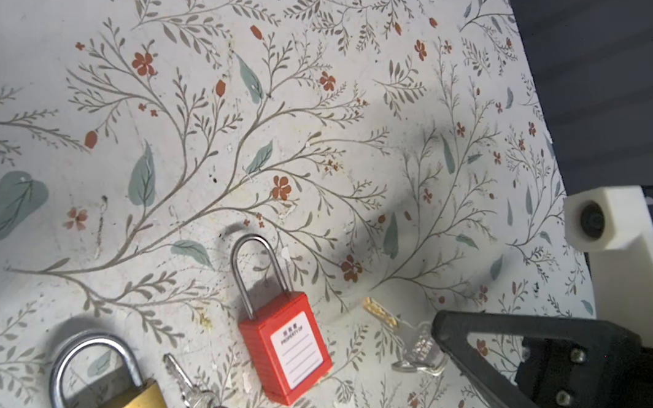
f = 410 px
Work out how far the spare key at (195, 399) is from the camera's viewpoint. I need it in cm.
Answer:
20.1
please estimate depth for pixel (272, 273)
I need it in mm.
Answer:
248
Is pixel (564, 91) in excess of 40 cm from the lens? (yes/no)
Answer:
yes
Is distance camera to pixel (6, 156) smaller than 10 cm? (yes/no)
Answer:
no
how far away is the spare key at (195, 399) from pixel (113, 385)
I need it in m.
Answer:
0.044
